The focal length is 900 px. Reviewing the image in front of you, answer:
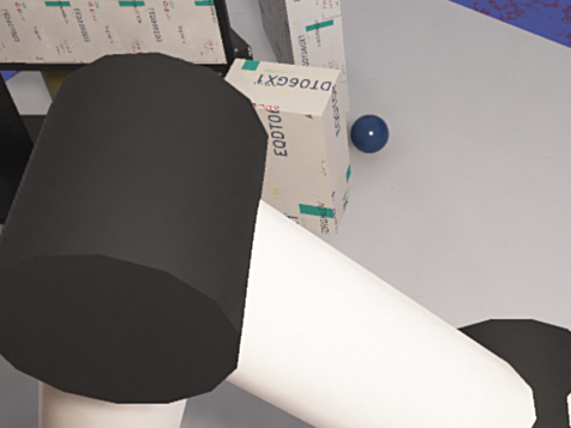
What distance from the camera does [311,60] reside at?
976mm

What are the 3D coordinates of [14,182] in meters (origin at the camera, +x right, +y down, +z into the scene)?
(-0.301, -0.035, 1.016)

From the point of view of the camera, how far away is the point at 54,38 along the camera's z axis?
0.88m

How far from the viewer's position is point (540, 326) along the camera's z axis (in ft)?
1.53

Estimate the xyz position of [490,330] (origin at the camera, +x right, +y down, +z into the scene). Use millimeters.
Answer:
(107, 61, 467)

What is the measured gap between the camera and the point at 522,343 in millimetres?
459

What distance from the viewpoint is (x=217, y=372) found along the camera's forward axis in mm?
339

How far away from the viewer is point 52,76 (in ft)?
3.46

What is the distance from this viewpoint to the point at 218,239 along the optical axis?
0.32 meters

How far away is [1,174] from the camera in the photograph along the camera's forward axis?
1.03 meters
